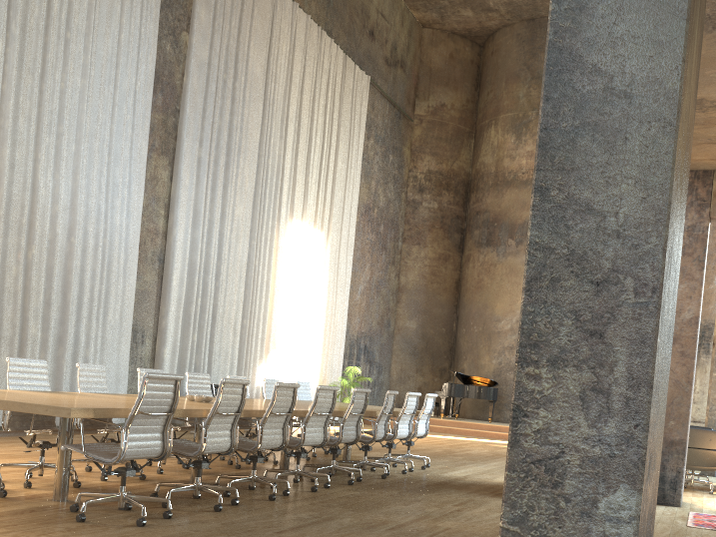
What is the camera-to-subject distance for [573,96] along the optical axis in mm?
2976

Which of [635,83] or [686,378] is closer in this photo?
[635,83]

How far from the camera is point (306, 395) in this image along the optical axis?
1242cm

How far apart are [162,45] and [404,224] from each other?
483 inches

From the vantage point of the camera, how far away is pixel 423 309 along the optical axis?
85.3 ft

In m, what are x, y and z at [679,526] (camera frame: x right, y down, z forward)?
(3.05, 2.43, 7.98)

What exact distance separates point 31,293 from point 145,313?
282cm

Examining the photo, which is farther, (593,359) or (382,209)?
(382,209)

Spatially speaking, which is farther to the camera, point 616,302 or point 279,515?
point 279,515

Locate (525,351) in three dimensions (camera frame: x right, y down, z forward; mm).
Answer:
(558, 276, 2897)

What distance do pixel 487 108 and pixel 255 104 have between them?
10.7 m

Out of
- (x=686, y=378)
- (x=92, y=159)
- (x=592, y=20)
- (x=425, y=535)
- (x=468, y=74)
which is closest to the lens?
(x=592, y=20)

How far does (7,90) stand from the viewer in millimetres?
11599

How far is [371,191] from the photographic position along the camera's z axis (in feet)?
77.7

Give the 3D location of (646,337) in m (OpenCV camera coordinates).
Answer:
(0.92, 0.22, 2.76)

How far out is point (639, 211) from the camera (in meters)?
2.84

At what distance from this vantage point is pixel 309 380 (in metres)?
20.1

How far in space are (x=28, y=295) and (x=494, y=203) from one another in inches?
628

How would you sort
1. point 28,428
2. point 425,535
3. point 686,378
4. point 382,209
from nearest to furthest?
1. point 425,535
2. point 28,428
3. point 686,378
4. point 382,209

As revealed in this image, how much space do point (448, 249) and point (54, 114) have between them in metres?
15.8

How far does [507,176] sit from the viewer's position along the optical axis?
990 inches

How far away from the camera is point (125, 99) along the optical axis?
13.8 m

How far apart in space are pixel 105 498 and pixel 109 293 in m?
8.03
